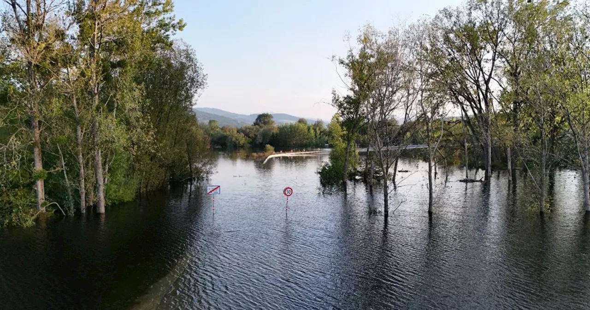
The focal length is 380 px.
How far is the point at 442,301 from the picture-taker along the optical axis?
39.1 ft

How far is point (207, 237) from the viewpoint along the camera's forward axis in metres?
19.5

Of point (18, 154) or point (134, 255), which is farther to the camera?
point (18, 154)

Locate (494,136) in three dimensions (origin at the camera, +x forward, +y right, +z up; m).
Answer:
(29.83, 15.72, 1.47)

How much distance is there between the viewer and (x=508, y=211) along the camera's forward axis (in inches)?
964

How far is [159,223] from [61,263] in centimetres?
724

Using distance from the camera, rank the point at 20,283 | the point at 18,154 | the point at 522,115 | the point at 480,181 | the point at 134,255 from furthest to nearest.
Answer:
the point at 480,181 > the point at 522,115 > the point at 18,154 > the point at 134,255 > the point at 20,283

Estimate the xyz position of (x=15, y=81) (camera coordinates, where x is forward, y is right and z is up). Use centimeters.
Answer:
(2161, -1597, 420)

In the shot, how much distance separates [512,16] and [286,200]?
83.7ft

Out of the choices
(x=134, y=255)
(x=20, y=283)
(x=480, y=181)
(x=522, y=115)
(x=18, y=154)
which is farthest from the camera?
(x=480, y=181)

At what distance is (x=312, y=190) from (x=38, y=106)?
22.3 meters

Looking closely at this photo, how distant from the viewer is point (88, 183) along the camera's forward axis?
2562cm

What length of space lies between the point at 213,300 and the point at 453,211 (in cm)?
1818

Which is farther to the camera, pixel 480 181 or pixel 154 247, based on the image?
pixel 480 181

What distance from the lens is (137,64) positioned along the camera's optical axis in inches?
1009

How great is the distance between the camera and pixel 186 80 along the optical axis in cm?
3578

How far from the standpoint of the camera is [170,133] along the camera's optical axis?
3459 cm

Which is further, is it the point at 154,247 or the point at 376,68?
the point at 376,68

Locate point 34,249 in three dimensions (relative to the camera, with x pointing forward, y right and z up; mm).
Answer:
(17422, -11984, -4341)

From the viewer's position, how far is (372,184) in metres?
37.5

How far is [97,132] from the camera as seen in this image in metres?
24.0

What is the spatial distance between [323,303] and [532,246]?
11232 millimetres

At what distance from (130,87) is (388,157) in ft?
55.8
